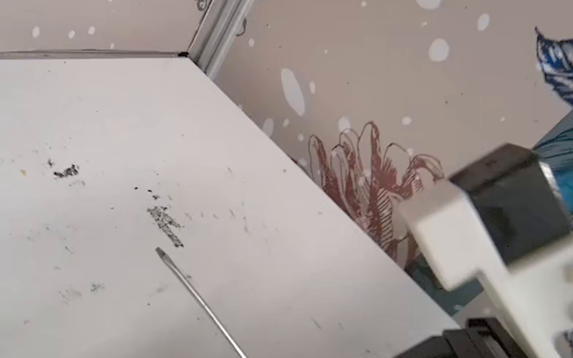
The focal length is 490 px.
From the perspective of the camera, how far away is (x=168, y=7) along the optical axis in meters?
0.681

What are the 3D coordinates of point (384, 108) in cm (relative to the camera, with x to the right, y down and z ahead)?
(12.2, -8.0, 69.4)

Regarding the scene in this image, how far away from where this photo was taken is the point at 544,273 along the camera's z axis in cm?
18.3

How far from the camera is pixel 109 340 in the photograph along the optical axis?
0.989ft

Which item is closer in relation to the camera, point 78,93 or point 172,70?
point 78,93

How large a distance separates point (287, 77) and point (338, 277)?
12.73 inches

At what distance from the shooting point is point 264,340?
1.284 feet

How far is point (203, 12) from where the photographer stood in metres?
0.748

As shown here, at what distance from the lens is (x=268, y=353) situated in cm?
38.3

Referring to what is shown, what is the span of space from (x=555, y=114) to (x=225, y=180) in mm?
372

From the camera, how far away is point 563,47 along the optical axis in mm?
599

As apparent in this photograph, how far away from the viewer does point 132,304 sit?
0.336m

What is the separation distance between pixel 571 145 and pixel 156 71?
48.7cm

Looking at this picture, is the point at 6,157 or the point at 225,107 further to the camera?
the point at 225,107

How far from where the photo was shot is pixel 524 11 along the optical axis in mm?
609

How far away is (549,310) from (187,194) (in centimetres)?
35.0

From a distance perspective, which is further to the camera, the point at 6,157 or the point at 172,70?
the point at 172,70

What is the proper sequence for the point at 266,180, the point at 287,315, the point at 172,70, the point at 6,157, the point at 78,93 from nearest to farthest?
the point at 6,157
the point at 287,315
the point at 78,93
the point at 266,180
the point at 172,70

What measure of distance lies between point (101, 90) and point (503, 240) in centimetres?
44.9

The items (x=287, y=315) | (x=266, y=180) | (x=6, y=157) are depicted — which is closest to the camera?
(x=6, y=157)

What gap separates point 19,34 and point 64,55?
70 millimetres

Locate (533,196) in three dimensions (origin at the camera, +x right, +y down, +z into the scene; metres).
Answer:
(0.080, 0.007, 0.177)

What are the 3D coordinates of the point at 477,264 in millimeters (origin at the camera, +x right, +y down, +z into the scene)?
(64, 29, 179)
